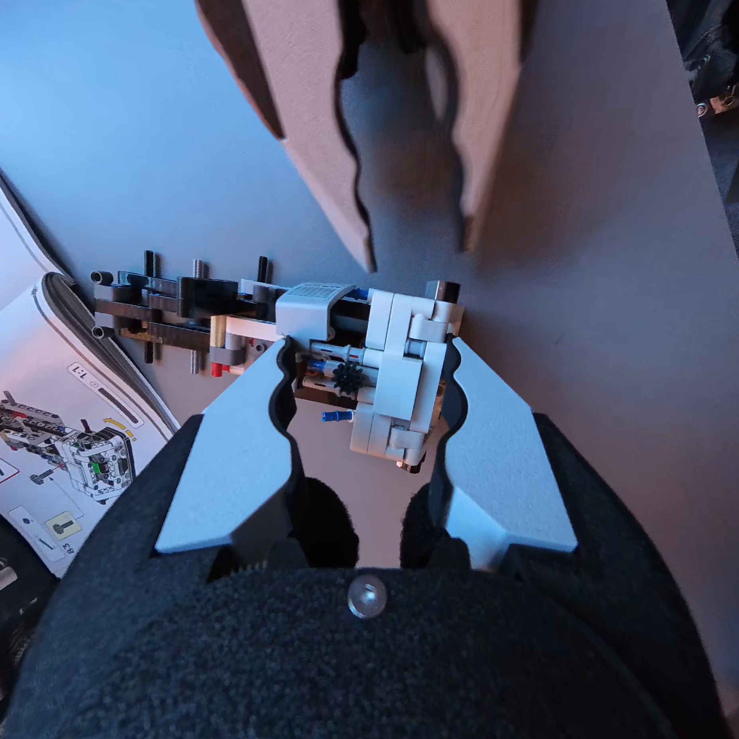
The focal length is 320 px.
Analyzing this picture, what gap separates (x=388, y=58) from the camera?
16.2 cm

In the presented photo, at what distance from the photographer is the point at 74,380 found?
0.21 m

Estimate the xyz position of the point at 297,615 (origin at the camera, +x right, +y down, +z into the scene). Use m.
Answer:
(-0.011, 0.036, 0.047)

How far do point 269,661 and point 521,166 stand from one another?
209mm

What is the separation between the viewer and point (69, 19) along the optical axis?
178 millimetres

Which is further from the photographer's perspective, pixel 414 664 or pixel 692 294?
pixel 692 294

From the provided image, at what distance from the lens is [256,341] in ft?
0.51

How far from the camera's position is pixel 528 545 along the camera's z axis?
6.0cm

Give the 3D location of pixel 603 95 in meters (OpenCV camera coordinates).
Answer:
(0.112, -0.131, 0.153)

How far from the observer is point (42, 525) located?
25.9 cm

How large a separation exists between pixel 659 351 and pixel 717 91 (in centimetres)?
24.6

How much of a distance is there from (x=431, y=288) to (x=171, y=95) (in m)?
0.18

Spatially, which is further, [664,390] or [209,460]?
[664,390]

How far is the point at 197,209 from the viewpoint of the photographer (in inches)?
7.54

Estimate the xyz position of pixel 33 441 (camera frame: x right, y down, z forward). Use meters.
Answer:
(-0.237, 0.051, 0.229)

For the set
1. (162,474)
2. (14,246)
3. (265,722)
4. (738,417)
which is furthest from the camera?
(14,246)

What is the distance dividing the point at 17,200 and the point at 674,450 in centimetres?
42.7

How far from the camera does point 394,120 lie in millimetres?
168

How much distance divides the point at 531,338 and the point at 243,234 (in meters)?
0.18

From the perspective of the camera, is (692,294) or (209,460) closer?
(209,460)

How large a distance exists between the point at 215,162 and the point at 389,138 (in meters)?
0.10

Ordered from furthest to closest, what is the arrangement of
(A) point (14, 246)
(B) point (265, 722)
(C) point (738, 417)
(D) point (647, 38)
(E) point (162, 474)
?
(A) point (14, 246)
(C) point (738, 417)
(D) point (647, 38)
(E) point (162, 474)
(B) point (265, 722)

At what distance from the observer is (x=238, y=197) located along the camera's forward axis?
7.36 inches
